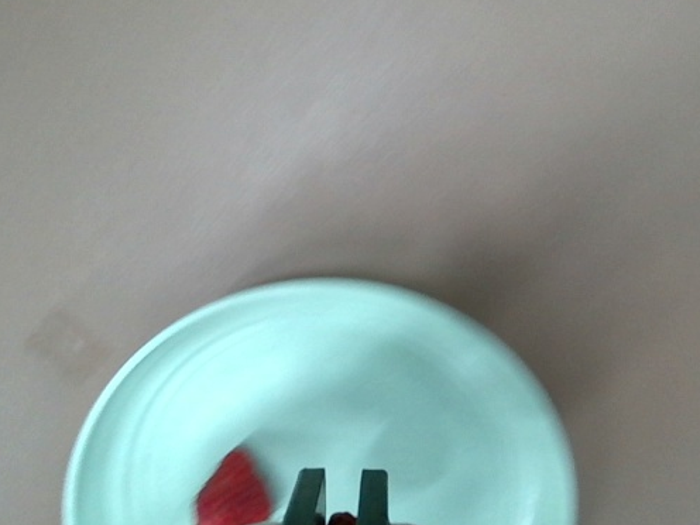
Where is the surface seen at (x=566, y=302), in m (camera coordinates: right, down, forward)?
(0.089, 0.017, 0.221)

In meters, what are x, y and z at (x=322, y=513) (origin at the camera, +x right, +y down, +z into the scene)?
(-0.007, 0.068, 0.144)

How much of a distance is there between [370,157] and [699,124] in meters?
0.131

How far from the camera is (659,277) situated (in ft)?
0.720

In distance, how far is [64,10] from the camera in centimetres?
20.8

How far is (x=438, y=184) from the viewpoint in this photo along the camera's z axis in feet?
0.707

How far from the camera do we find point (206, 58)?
0.210 m

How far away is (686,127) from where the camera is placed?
0.213 m

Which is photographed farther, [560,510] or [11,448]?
[11,448]

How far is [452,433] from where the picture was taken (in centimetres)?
22.1

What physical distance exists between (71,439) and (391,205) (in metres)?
0.164

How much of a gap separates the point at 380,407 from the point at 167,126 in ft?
0.451

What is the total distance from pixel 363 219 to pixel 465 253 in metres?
0.043

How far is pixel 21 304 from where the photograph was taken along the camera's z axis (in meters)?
0.221

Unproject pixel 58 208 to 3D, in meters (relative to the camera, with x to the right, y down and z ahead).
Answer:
(-0.112, -0.021, 0.217)

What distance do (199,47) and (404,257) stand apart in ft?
0.361

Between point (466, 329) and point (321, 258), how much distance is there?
6.3 centimetres

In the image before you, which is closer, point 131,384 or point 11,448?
point 131,384

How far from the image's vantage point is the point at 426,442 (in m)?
0.222

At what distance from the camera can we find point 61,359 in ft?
0.735
